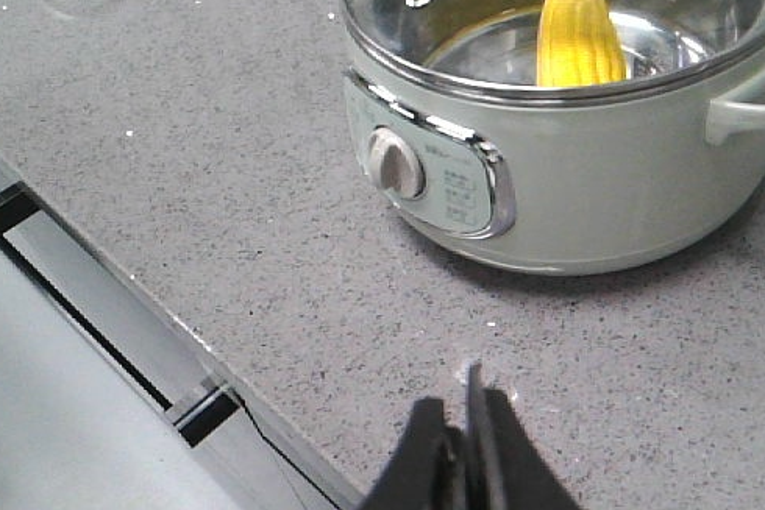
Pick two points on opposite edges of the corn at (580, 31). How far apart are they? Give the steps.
True size ≈ 4.5 cm
Edges: (539, 31), (615, 31)
Size in pixels = 615 - 539 = 76 px
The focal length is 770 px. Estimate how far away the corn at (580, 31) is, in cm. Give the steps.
Distance from the camera = focal length · true size / size in pixels = 770 · 4.5 / 76 = 45.6 cm
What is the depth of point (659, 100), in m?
0.330
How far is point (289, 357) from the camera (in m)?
0.422
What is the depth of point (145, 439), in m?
1.424
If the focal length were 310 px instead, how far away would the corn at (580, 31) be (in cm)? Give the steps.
Distance from the camera = focal length · true size / size in pixels = 310 · 4.5 / 76 = 18.4 cm
